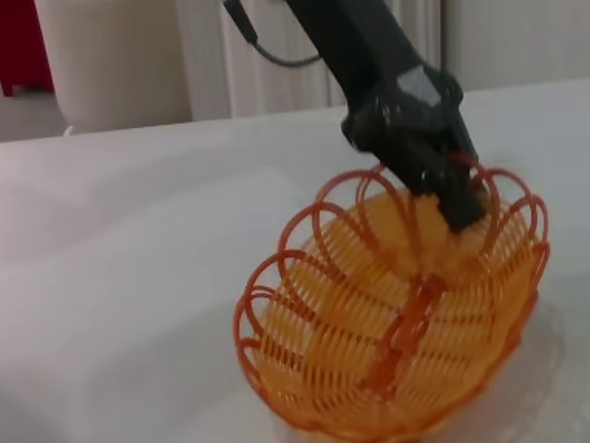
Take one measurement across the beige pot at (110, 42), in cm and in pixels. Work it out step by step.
Actual size ≈ 29.7 cm
Opposite edges: (46, 52), (180, 36)
Size in the image = √((180 − 46)² + (52 − 36)²) = 135 px
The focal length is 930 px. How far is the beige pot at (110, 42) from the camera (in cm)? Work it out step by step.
Distance from the camera = focal length × actual size ÷ size in the image = 930 × 29.7 ÷ 135 = 204.6 cm
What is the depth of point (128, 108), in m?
2.126
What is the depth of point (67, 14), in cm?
200.7
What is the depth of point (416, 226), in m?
0.453
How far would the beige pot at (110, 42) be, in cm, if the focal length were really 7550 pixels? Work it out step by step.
Distance from the camera = focal length × actual size ÷ size in the image = 7550 × 29.7 ÷ 135 = 1661.0 cm
